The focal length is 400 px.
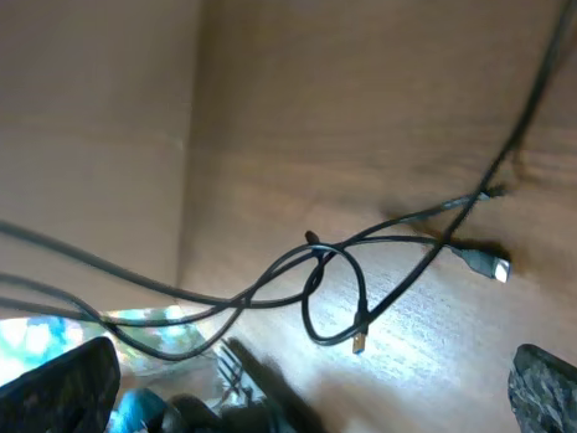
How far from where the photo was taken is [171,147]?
3.119ft

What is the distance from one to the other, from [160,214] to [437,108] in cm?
75.7

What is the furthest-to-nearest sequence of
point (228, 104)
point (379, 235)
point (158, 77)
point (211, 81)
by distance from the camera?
point (158, 77), point (211, 81), point (228, 104), point (379, 235)

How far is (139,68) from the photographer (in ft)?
2.91

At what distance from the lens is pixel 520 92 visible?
28.3cm

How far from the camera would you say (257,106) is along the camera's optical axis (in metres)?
0.66

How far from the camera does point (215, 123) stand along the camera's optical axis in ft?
2.70

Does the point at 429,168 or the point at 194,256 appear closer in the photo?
the point at 429,168

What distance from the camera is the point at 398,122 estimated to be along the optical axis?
0.39 meters

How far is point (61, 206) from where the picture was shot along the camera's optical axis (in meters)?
0.86

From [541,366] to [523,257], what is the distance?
23.1 centimetres

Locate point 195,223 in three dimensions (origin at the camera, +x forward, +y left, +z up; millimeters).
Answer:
(897, 201, -16)

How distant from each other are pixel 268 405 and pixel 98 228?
0.58 meters

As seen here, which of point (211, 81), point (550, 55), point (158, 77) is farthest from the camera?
point (158, 77)

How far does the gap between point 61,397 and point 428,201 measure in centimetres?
32.6

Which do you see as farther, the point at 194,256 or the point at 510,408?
the point at 194,256

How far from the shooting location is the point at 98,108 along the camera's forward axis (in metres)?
0.86

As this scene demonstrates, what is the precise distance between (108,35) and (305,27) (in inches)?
19.90

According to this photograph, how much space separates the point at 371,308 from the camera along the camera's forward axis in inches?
16.17

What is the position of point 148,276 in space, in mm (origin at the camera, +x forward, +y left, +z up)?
(975, 328, -140)

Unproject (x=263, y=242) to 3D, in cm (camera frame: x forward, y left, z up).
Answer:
(62.3, 3.7, -4.0)

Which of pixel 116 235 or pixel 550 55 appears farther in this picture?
pixel 116 235

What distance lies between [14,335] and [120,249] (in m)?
1.91
